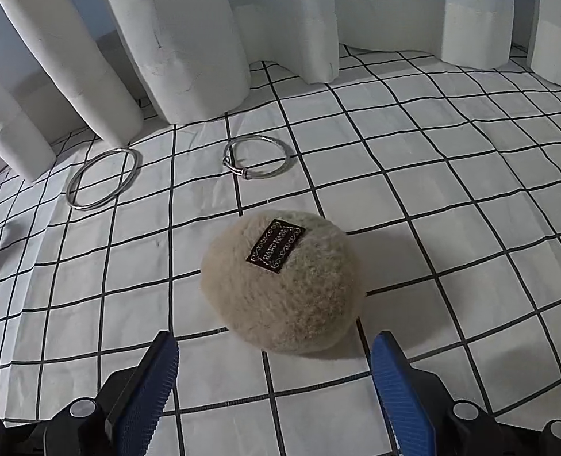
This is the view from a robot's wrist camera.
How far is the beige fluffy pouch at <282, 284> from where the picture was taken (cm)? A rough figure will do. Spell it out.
fourteen centimetres
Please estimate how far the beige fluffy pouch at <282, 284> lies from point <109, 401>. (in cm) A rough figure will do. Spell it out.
eight centimetres
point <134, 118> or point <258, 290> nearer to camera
point <258, 290>
